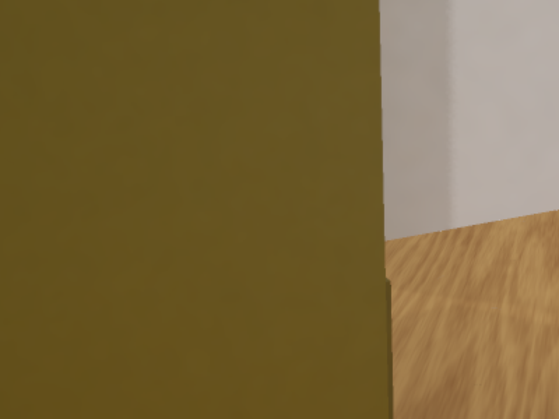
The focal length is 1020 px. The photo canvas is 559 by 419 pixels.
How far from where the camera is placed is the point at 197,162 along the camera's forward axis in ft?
0.868

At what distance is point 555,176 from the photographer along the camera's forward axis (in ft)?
1.137

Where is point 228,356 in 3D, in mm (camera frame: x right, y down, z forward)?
(-14, 40, 279)

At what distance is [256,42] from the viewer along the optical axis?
26.7 cm

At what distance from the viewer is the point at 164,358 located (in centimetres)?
27.0

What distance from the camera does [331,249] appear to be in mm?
289

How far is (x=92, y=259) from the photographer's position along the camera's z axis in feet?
0.839

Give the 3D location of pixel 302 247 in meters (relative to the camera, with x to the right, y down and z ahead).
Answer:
(0.006, 0.011, 0.284)

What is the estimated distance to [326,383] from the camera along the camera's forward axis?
29.6 centimetres

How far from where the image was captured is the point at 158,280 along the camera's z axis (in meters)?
0.265

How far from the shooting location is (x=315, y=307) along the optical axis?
28.9cm
